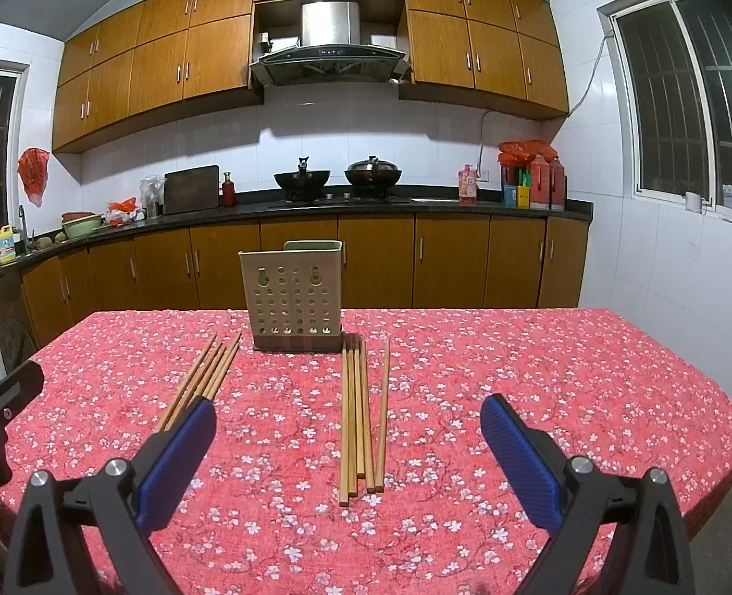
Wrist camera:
Estimate the distance from the camera to pixel column 369, row 229.
1: 1.5 m
2: 3.4 m
3: 2.3 m
1
Quick one: depth of the beige perforated utensil holder seen at column 293, row 298?
1: 0.1 m
2: 0.2 m
3: 0.4 m
3
Quick one: depth of the red flowered cloth seen at column 560, row 387 in m?
0.3 m
Please identify which of pixel column 367, row 39 and pixel column 212, row 87 is nearest the camera.
1: pixel column 367, row 39
2: pixel column 212, row 87
2
what's the real distance the red flowered cloth seen at column 560, row 387 to the beige perforated utensil holder seen at column 293, row 298
1: 0.2 m
2: 0.4 m
3: 0.8 m
4: 0.1 m
2
Is pixel column 162, row 404 less than 0.71 m out from the lens?
1: Yes
2: No
1
Out of pixel column 407, row 111 and pixel column 190, row 86, which one is the farther away?
1: pixel column 407, row 111
2: pixel column 190, row 86
1
